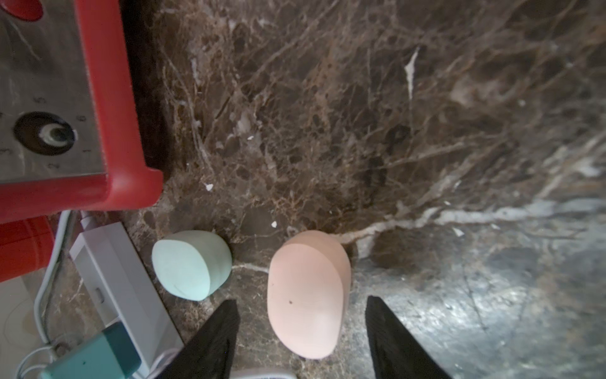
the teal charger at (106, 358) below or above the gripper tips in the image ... below
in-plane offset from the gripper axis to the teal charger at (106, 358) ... 0.151 m to the left and 0.094 m down
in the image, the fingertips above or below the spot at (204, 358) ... above
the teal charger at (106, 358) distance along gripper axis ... 0.027 m
